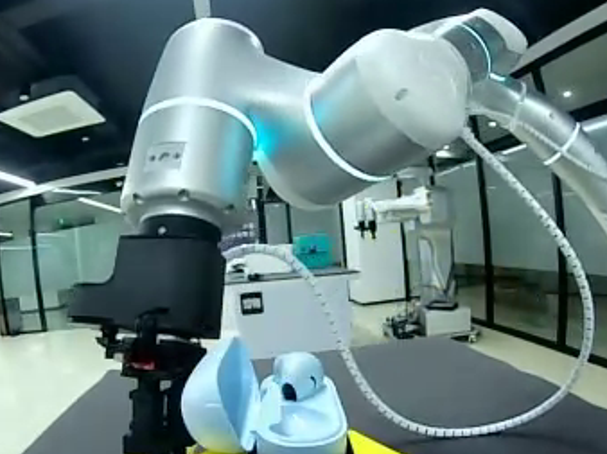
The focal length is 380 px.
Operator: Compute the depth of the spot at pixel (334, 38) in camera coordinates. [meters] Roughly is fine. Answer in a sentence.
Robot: The camera sees the spot at pixel (334, 38) at a depth of 2.8 metres.
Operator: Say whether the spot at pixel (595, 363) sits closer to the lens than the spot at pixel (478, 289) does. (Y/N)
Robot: Y
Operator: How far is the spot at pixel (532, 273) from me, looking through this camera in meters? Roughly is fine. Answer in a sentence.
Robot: The distance from the camera to the spot at pixel (532, 273) is 2.8 metres.
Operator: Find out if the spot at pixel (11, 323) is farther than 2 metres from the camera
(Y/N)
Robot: Y
